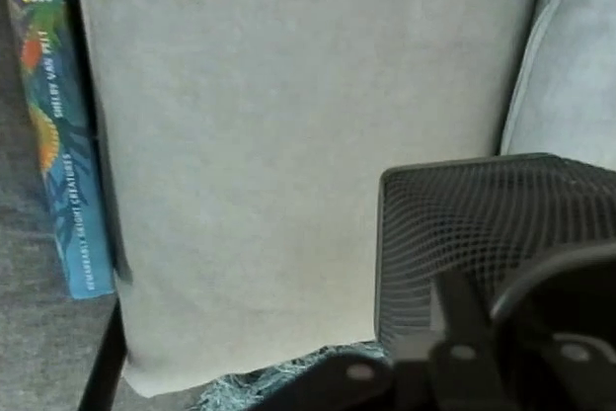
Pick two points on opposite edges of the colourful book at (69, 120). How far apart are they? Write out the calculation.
Actual size ≈ 3.9 cm
Endpoints: (33, 127), (91, 117)
Size in the image = √((91 - 33)² + (127 - 117)²) = 59 px
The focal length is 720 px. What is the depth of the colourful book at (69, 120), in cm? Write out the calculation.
Depth = focal length × actual size / size in the image = 720 × 3.9 / 59 = 47.6 cm
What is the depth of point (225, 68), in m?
0.432
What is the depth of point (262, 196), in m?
0.501
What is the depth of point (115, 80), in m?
0.468
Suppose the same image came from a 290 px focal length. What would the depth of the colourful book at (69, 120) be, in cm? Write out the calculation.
Depth = focal length × actual size / size in the image = 290 × 3.9 / 59 = 19.2 cm
